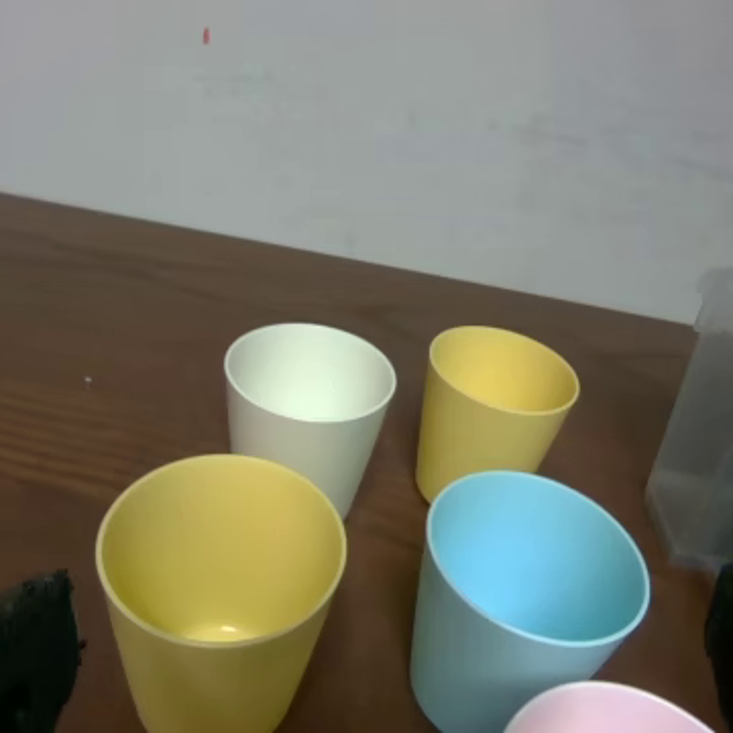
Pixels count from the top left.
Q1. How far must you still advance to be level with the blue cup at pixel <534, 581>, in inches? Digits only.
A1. 5.3

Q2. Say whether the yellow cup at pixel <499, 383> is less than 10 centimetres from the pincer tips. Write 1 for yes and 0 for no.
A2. 0

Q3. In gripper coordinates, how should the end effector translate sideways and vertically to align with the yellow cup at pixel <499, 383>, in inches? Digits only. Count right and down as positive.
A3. 2.6, 3.7

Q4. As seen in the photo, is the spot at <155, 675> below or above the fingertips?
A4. below

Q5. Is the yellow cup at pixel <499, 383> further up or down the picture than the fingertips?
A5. up

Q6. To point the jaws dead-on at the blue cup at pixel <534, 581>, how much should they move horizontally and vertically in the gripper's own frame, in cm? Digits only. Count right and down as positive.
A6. 6.4, 12.6

